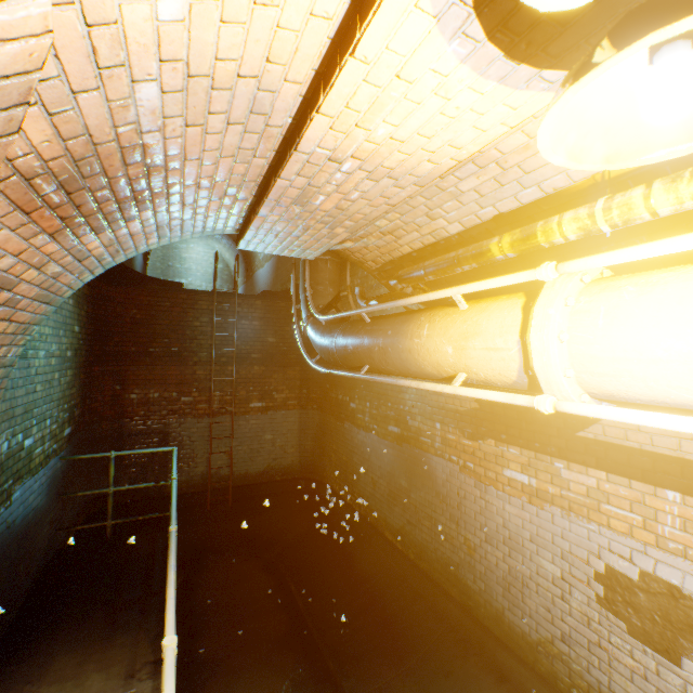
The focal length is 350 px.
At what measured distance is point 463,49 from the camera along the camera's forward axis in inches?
45.1

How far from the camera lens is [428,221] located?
2.65 metres

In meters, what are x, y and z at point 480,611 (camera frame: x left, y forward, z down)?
(-1.53, 3.96, 3.03)

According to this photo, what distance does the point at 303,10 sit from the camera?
1.11m

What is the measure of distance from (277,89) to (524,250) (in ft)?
4.61

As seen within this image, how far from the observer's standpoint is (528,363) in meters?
1.41

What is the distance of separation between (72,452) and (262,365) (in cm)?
372

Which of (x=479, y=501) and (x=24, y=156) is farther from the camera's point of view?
(x=479, y=501)

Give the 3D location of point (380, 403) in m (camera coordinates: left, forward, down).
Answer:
(-0.59, 6.01, 0.99)

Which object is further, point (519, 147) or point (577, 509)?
point (577, 509)

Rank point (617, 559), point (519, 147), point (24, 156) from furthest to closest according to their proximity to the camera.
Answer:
point (617, 559) > point (519, 147) > point (24, 156)

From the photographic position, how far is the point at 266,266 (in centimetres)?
1410

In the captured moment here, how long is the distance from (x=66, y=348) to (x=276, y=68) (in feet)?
16.9

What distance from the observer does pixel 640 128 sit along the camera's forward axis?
2.91ft

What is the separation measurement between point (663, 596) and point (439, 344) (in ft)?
8.27

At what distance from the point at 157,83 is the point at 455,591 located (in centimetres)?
543

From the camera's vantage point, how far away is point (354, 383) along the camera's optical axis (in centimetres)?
690

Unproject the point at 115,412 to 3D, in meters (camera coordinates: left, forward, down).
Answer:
(4.43, 6.64, 1.26)

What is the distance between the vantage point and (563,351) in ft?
4.14

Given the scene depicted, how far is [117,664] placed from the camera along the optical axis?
3.00 m

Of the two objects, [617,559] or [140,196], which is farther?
[617,559]

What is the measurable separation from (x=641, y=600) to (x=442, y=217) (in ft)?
10.4

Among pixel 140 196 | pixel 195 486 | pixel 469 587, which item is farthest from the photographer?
pixel 195 486
